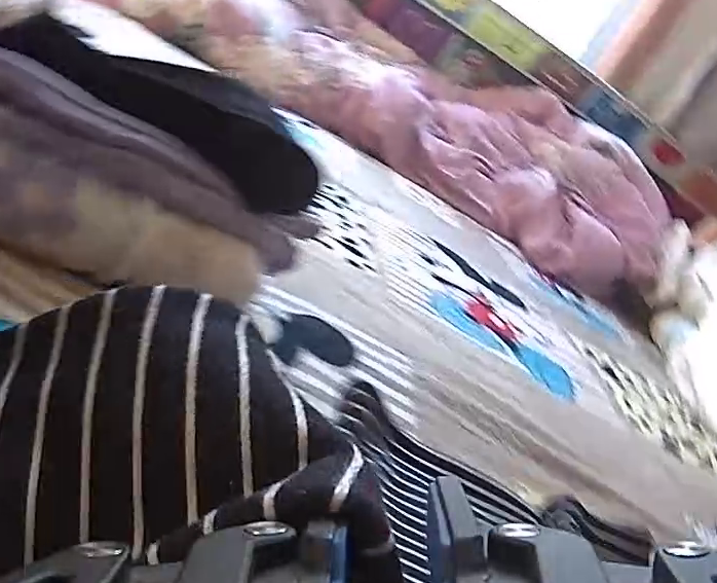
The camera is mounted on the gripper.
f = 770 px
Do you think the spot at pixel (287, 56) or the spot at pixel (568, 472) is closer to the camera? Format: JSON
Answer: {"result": "spot at pixel (568, 472)"}
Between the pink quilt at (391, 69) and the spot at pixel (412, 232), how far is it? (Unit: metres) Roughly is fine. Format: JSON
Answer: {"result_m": 0.6}
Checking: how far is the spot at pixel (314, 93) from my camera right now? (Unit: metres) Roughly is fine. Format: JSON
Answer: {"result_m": 1.4}
